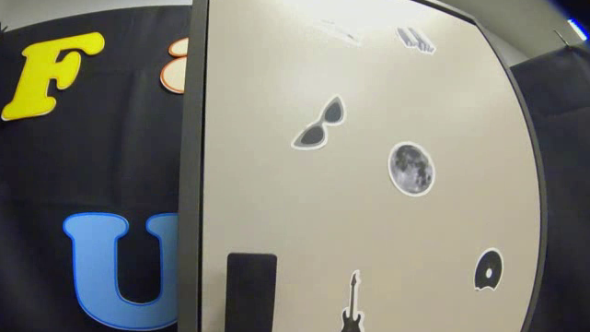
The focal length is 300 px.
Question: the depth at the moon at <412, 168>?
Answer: About 10.0 in from the camera.

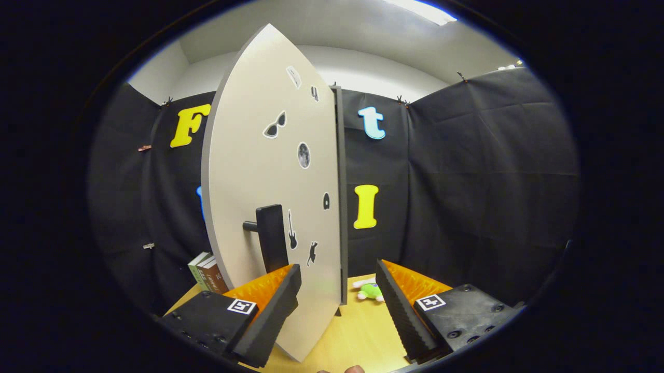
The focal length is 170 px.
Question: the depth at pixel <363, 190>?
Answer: About 41.0 in from the camera.

